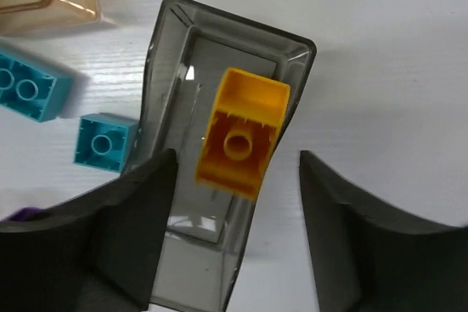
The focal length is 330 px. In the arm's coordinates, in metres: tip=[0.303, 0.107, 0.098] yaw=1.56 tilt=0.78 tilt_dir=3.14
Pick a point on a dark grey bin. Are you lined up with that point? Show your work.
Dark grey bin: at (174, 253)
Where the gripper would land if it went straight down: (243, 131)
Offset right in the image ≈ -0.046 m
Offset up in the image ≈ -0.082 m
Image right, in the arm's axes = (cos(yaw), sin(yaw)) = (cos(1.56), sin(1.56)) = (0.011, 1.000)
Image up, in the arm's axes = (-sin(yaw), cos(yaw)) = (-1.000, 0.011)
Move = offset right × image right + offset up × image up = -0.046 × (0.011, 1.000) + (-0.082) × (-1.000, 0.011) = (0.081, -0.047) m
Target = tip + move = (0.303, 0.107) + (0.081, -0.047) = (0.384, 0.060) m
Distance to move = √(0.081² + (-0.047)²) = 0.094 m
Lined up (within 0.02 m)? 0.094 ≥ 0.02, so no
